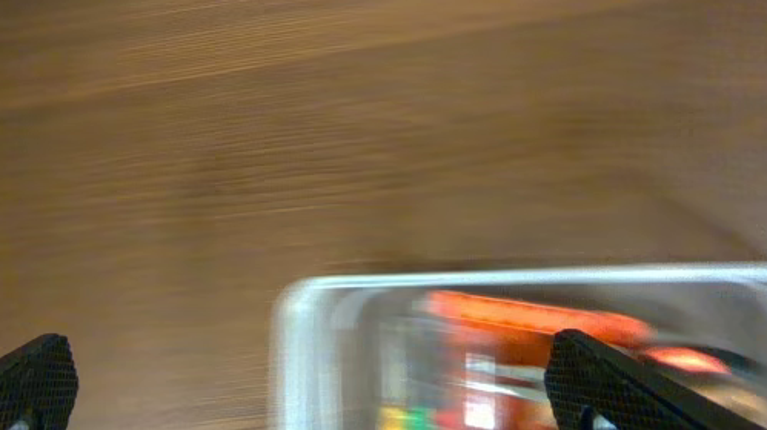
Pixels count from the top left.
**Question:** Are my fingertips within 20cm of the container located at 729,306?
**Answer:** no

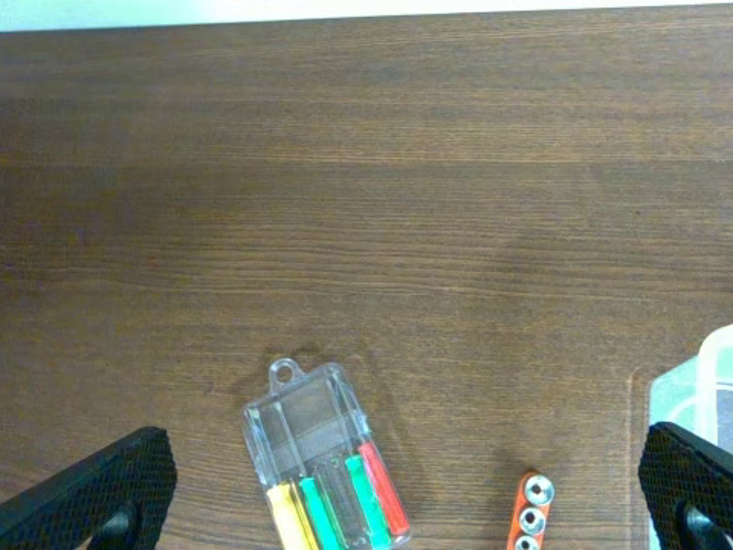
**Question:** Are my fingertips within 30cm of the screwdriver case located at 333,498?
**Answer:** yes

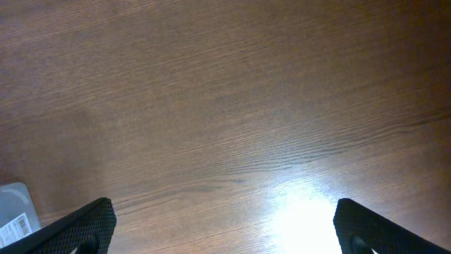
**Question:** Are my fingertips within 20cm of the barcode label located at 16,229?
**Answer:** no

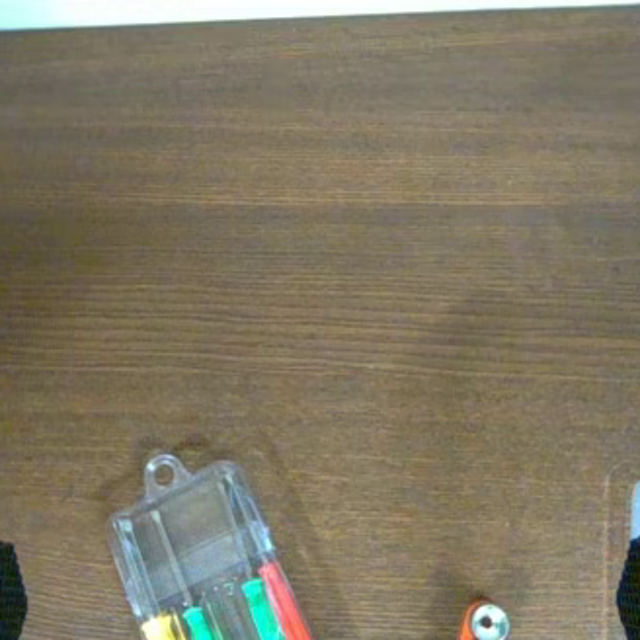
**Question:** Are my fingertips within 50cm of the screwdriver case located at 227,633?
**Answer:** yes

